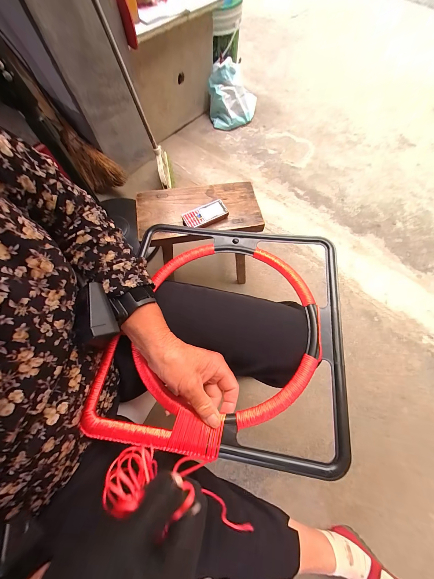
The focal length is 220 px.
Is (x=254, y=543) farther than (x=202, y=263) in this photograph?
No

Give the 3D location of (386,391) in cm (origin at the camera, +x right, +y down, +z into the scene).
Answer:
(59.7, 35.9, 74.5)

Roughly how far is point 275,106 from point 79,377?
1.832 meters

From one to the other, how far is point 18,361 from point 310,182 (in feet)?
4.572

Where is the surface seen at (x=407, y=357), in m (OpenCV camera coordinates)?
(0.716, 0.254, 0.795)

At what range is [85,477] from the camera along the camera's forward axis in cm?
27.2

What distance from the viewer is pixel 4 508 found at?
0.212 metres

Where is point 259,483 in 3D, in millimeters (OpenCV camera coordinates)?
(127, 567, 631)

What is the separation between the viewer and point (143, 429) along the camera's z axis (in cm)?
27.5

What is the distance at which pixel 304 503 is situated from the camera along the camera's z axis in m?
0.627

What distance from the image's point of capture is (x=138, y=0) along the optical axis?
863 mm

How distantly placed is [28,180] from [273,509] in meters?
0.736

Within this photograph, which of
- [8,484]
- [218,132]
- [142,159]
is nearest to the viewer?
[8,484]

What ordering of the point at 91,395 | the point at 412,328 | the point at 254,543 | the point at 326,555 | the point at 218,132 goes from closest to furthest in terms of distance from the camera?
the point at 91,395
the point at 254,543
the point at 326,555
the point at 412,328
the point at 218,132

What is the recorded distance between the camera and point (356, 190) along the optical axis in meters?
1.142

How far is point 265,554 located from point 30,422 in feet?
1.657

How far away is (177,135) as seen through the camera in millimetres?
1334

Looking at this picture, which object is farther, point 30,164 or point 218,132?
point 218,132

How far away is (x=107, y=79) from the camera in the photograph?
2.614ft

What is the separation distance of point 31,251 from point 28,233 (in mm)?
15

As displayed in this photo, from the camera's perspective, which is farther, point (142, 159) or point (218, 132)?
point (218, 132)

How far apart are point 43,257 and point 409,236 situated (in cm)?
139.9

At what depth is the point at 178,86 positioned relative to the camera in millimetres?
1188
